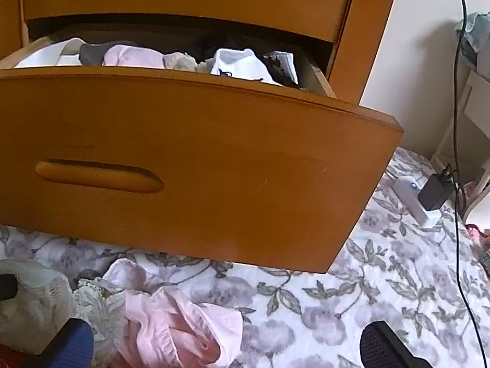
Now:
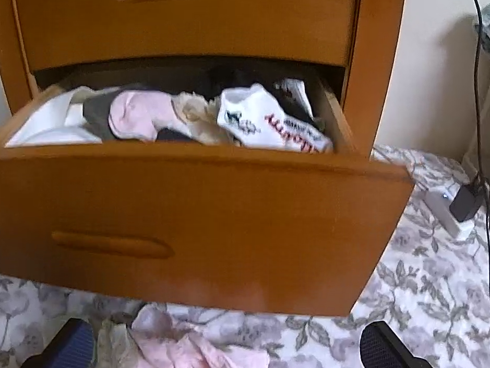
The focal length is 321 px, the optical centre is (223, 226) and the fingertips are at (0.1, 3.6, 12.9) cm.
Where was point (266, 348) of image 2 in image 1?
[239, 310]
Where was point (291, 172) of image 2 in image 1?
[291, 107]
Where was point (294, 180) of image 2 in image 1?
[292, 114]
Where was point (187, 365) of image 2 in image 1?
[161, 320]
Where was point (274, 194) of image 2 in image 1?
[270, 128]
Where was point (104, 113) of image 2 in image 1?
[98, 59]
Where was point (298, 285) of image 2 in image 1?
[279, 233]
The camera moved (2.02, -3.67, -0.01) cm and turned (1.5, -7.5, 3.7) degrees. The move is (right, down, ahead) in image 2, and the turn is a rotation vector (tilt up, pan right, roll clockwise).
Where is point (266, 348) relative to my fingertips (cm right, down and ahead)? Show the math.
Same point in image 1: (239, 310)
Lens distortion: too large to triangulate
Estimated depth ≈ 35.7 cm
Right of the camera ≈ 5.1 cm
Down from the camera ≈ 14.3 cm
Offset = (right, down, depth) - fingertips = (5.1, 14.3, 35.7) - (0.1, 3.6, 12.9) = (5.0, 10.7, 22.8) cm
Is that point where the fingertips would close? no
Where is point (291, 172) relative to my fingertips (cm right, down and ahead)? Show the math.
Same point in image 1: (291, 107)
Lens distortion: too large to triangulate
Estimated depth ≈ 16.1 cm
Right of the camera = (x - centre x) · depth / focal length = (291 - 223) · 16.1 / 321 = 3.4 cm
Down from the camera = (y - centre y) · depth / focal length = (172 - 226) · 16.1 / 321 = -2.7 cm
Offset = (right, down, depth) - fingertips = (3.4, -2.7, 16.1) - (0.1, 3.6, 12.9) = (3.3, -6.3, 3.2) cm
Is that point where the fingertips would close? no
